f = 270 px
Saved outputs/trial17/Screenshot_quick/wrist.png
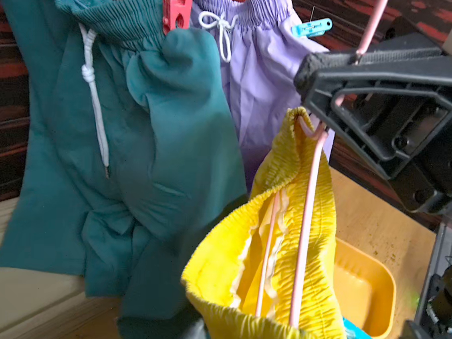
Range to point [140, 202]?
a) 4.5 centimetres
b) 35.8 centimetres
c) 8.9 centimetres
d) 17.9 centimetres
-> b
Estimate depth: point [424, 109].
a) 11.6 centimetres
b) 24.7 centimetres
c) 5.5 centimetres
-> a
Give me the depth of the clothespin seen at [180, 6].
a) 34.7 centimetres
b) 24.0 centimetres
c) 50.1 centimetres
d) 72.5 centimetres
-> b
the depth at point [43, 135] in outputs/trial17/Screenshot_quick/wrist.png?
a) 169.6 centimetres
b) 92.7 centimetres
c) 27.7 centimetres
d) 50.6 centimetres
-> d
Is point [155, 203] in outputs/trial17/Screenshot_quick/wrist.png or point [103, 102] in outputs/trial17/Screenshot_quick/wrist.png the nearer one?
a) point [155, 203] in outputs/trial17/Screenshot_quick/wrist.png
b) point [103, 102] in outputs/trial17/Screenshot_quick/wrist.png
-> a
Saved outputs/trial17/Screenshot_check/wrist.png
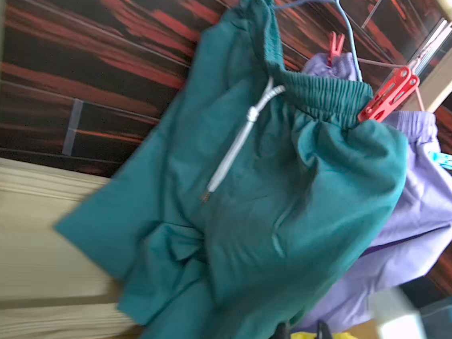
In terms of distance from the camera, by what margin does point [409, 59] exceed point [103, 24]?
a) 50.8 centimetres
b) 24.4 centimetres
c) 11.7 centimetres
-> b
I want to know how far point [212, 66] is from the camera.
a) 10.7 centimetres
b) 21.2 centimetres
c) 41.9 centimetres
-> c
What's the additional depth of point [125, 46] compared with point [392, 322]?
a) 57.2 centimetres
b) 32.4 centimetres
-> b
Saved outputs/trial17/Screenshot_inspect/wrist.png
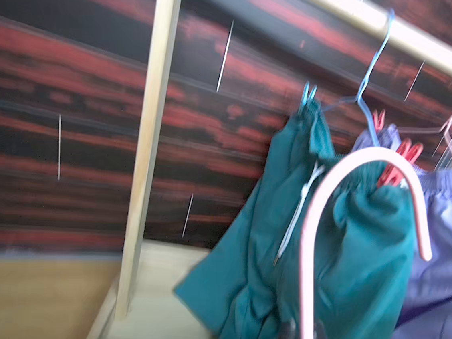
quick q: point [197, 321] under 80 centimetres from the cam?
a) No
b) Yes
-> b
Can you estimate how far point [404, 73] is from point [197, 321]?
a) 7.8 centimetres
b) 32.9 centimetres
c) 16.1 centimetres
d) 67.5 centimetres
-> d
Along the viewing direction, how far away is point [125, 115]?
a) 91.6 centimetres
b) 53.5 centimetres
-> b
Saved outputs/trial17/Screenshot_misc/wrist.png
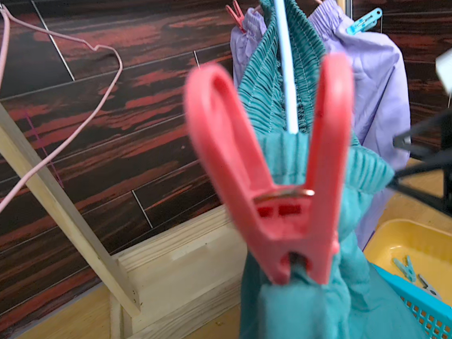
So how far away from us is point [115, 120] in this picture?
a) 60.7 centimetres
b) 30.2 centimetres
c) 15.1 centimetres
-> a
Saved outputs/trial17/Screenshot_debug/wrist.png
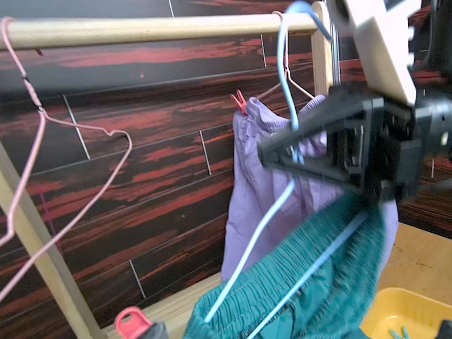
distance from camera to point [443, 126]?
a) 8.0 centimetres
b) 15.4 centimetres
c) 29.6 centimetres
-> b
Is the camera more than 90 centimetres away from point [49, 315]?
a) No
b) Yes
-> a
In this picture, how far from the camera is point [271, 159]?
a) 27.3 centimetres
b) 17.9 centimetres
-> b
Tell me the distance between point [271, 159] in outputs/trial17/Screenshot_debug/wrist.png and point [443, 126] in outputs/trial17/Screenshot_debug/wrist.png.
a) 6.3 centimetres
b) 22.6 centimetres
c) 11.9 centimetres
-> c
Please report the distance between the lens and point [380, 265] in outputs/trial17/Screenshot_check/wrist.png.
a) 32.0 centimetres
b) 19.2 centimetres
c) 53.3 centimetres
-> a
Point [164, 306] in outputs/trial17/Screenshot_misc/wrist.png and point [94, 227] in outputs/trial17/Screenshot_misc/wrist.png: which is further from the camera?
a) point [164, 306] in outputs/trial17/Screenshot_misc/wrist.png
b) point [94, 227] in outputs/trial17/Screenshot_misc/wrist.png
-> b
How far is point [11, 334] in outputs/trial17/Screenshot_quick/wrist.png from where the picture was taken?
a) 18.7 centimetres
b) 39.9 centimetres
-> b
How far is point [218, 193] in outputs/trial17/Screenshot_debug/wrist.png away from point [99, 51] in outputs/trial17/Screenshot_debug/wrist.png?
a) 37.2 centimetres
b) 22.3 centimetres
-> a
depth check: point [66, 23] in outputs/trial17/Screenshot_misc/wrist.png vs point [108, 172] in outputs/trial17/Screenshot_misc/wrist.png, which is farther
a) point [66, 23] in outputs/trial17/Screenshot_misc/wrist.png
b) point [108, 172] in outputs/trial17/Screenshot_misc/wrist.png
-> b
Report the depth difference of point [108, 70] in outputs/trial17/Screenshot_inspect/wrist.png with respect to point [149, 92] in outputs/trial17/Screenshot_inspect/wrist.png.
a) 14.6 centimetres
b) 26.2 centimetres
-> a
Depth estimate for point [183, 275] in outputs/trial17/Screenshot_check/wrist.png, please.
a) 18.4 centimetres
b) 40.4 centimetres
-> b
